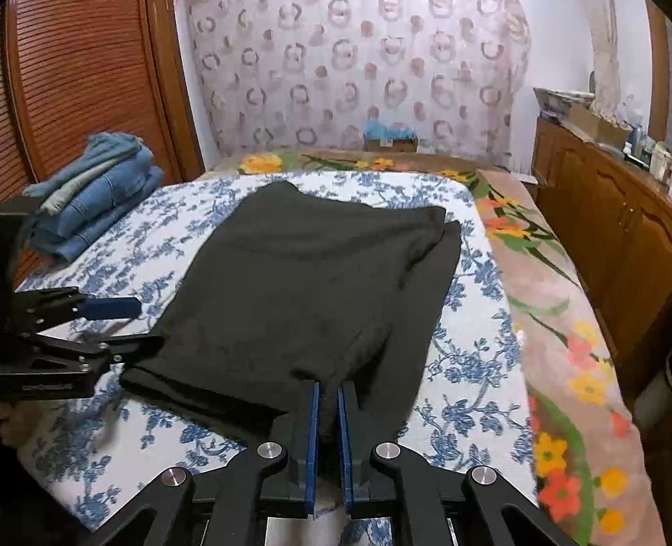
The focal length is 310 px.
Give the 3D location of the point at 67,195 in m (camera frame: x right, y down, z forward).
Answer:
(-0.377, -0.128, 0.324)

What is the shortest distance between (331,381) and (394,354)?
0.05m

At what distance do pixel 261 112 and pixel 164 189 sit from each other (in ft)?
5.73

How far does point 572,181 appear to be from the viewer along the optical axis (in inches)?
48.95

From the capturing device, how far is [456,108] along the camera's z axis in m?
1.68

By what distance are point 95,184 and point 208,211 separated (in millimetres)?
201

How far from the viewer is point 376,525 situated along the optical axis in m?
0.11

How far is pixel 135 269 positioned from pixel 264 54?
6.600 ft

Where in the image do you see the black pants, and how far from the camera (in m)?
(308, 290), 0.220 m

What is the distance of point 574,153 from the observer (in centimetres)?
120.0

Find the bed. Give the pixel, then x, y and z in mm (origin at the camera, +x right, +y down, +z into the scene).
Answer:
(471, 300), at (98, 18, 215)

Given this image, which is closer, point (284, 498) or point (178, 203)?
point (284, 498)

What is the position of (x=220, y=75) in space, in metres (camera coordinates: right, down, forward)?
(-0.779, -1.416, 1.815)

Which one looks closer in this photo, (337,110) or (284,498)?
(284,498)

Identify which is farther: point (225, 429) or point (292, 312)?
point (292, 312)

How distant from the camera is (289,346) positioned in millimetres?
180

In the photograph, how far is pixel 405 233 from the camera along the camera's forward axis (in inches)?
10.99

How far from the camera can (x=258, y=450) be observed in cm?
7.1

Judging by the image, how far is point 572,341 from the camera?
48.0cm
